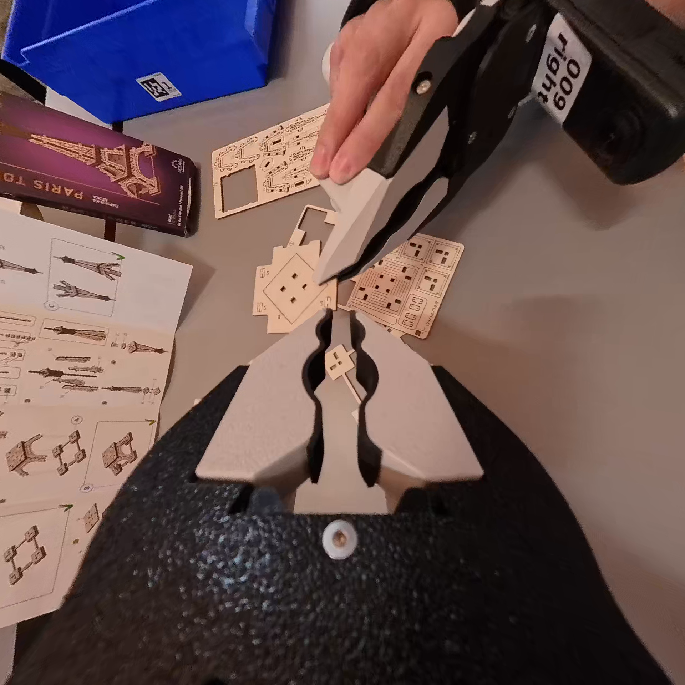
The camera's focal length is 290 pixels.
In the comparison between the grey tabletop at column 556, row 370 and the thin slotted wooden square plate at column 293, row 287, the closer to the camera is the thin slotted wooden square plate.
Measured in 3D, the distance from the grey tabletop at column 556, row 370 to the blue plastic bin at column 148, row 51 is 0.503 m.
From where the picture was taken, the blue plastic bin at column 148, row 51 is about 0.305 m away.
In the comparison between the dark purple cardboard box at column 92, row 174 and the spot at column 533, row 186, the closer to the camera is the spot at column 533, row 186.
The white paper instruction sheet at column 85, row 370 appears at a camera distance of 0.281 m.
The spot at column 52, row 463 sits 0.267 m from the camera.
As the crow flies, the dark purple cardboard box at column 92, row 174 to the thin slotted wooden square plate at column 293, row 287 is 0.284 m.
